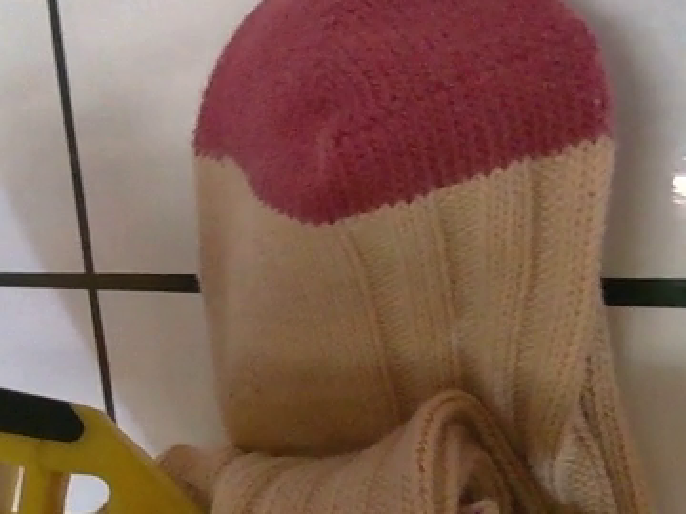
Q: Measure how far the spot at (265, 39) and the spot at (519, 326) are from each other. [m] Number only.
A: 0.057
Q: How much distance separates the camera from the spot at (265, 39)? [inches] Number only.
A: 4.5
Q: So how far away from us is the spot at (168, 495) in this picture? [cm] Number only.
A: 11.6
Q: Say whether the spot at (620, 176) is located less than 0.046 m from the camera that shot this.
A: No.
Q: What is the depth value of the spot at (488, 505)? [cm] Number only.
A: 9.4
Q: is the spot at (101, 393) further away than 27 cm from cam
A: No.
